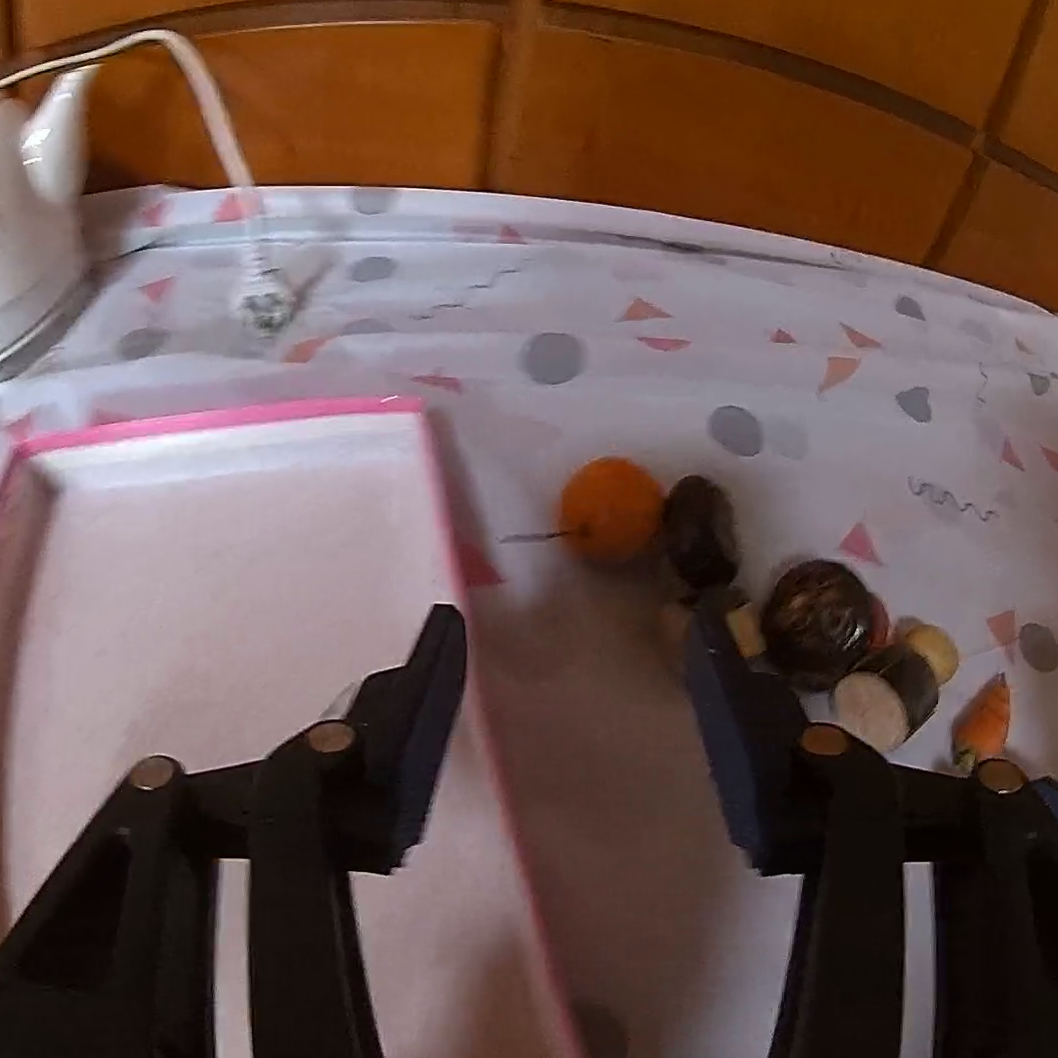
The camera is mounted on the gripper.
Suppose the pink-rimmed white tray seen at (181, 583) gets nudged to the left in the picture; would it end up more centred?

no

In the picture, is moving to the pink-rimmed white tray seen at (181, 583) from the centre a move away from or towards the right edge?

away from

